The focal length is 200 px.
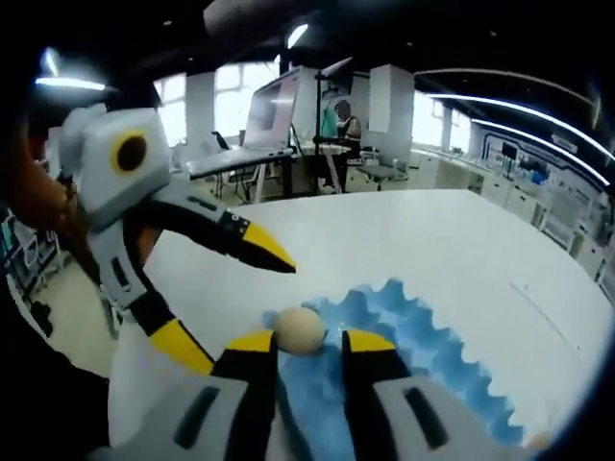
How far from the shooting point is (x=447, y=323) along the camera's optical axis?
7.08 inches

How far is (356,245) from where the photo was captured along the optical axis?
328 mm

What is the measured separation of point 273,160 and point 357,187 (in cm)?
285.3

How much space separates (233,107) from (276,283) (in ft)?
14.64

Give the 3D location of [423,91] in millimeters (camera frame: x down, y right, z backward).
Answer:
(-3951, 3055, -3727)

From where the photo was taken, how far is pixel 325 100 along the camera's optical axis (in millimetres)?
1491

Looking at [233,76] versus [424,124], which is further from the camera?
[424,124]

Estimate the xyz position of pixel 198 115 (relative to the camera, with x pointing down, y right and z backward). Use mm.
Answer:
(-2559, -2334, -3176)

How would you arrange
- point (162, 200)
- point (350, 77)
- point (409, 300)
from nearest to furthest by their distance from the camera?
point (162, 200) → point (409, 300) → point (350, 77)

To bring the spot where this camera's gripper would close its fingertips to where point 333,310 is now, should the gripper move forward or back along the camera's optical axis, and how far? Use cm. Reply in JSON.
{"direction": "forward", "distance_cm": 5.9}

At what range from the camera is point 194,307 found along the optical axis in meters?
0.20

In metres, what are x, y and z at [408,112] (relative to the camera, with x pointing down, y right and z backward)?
(-2.676, 2.111, -3.329)

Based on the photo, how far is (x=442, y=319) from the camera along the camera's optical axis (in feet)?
0.61

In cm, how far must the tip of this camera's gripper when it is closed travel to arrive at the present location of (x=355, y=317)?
6.1

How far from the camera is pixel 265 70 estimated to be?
10.225 ft

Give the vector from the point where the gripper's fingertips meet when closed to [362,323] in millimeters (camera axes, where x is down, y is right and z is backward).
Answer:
(22, 36, -39)

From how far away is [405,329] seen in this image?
0.513 ft

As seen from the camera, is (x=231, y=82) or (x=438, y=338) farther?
(x=231, y=82)

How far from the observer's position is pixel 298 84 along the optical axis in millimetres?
413

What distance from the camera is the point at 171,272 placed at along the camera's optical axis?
25.0 centimetres

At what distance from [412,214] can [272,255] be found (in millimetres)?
424

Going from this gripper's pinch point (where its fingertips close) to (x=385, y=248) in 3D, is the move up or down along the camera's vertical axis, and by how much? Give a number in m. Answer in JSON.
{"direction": "up", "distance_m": 0.038}

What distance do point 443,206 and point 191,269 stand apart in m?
0.66

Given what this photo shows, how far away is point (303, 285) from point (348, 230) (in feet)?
0.56

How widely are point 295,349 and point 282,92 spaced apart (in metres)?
0.60

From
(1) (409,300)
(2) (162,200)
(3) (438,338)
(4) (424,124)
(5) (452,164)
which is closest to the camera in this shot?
(2) (162,200)

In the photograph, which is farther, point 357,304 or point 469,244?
point 469,244
